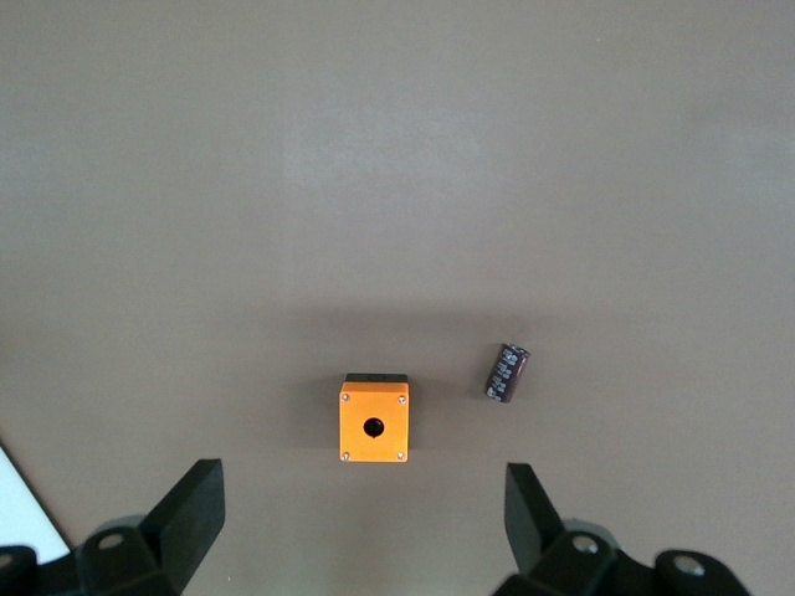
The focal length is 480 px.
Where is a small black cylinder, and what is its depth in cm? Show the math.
Pixel: (506, 373)
Opposite edges: (494, 400), (517, 346)
Span in pixels = sqrt((517 - 494)^2 + (400 - 346)^2) = 59 px
Physical span: about 6.5 cm
Distance from the camera = focal length * physical span / span in pixels = 480 * 6.5 / 59 = 52.9 cm
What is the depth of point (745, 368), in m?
0.55
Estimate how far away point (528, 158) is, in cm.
51.5
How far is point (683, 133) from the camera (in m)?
0.51
